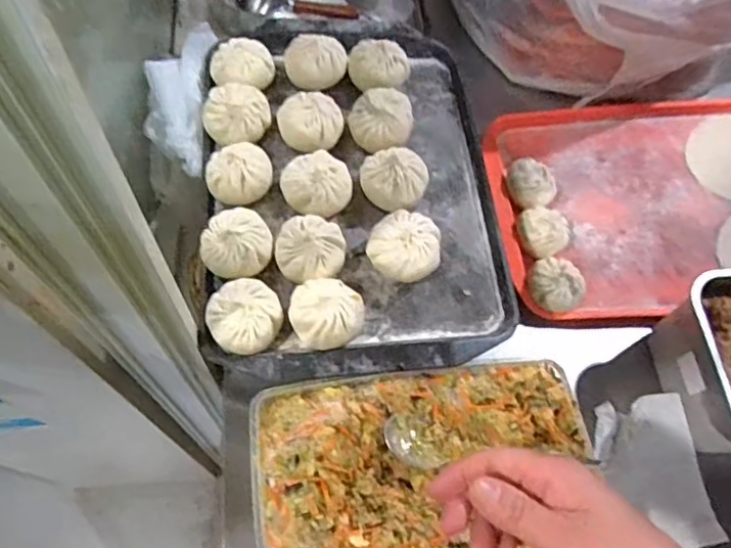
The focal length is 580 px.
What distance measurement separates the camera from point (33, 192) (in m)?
0.30

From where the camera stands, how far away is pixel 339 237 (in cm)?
55.4

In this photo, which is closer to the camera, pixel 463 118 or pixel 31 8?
pixel 31 8

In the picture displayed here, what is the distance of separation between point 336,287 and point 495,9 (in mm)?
509

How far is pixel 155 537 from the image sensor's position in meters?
1.34

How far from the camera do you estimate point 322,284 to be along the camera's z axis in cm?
52.5

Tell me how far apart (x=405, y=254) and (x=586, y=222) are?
0.34 m

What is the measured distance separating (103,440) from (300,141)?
110.1 cm

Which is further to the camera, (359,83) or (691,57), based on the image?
(691,57)

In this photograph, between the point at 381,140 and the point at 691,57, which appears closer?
the point at 381,140

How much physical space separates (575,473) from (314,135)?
405mm

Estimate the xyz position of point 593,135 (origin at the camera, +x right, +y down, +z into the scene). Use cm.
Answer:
(30.8, -18.8, 81.3)

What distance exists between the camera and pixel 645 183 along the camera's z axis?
79.0cm

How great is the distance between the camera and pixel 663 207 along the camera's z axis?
2.558ft

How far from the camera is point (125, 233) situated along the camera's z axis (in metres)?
0.35

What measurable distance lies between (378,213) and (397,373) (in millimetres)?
170

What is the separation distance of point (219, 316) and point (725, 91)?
31.60 inches

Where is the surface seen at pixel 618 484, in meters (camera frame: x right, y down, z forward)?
(0.266, 0.222, 0.635)

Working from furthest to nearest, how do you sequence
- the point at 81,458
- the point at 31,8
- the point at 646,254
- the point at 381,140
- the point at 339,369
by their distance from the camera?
the point at 81,458, the point at 646,254, the point at 381,140, the point at 339,369, the point at 31,8

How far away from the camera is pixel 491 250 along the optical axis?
592mm

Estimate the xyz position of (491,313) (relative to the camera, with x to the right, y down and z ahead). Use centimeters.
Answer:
(11.9, 3.8, 56.7)

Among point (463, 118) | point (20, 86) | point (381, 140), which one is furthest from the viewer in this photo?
point (463, 118)

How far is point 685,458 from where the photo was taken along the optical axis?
2.059 ft
